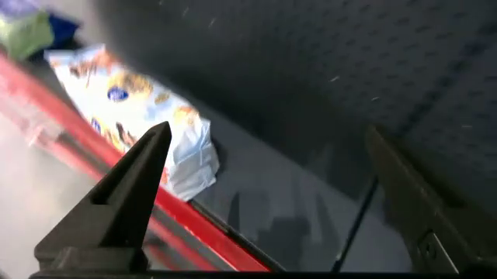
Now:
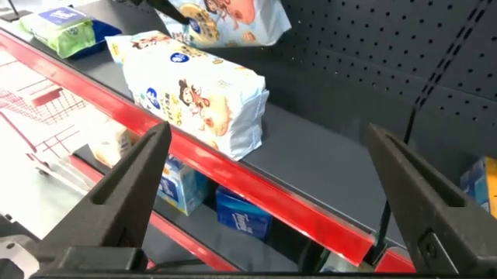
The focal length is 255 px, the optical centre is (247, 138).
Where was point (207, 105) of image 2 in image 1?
hidden
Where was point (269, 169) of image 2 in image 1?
[220, 212]
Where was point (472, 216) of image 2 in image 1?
on the gripper
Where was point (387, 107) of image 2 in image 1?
[366, 133]
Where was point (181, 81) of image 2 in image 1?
[118, 124]
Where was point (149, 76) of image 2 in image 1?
[92, 108]
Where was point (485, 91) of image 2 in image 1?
[474, 129]
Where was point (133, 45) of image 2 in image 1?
[72, 71]
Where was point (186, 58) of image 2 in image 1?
[126, 96]
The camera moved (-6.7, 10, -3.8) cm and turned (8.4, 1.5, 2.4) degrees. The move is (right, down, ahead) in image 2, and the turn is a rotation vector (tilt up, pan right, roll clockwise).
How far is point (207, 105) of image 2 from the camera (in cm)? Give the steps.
In image 1: hidden, so can't triangulate
Depth by eye ≈ 29.7 cm
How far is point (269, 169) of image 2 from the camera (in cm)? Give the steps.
In image 1: (220, 212)
Lens distortion: small
Corrected for the turn = (220, 212) rotated by (-8.4, -1.5, -2.4) degrees = (216, 256)
Disparity in y = 256 − 169 = 87 px
Pixels from centre = 256 − 138 = 118 px
Depth = (focal length × move down − pixels from centre × move ahead) / disparity = (255 × 10 − 118 × (-3.8)) / 87 = (2550 − (-448.4)) / 87 = 2998.4 / 87 = 34.5 cm
